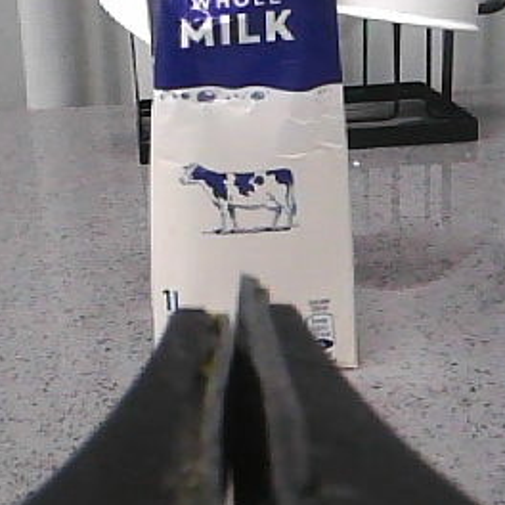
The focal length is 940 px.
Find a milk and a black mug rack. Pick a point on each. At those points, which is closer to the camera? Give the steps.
Milk: at (245, 81), depth ~ 30.7 cm
Black mug rack: at (423, 108), depth ~ 70.4 cm
Depths: 30.7 < 70.4
Closer: milk
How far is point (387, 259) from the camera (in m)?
0.450
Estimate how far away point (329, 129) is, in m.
0.317
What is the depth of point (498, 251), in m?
0.451
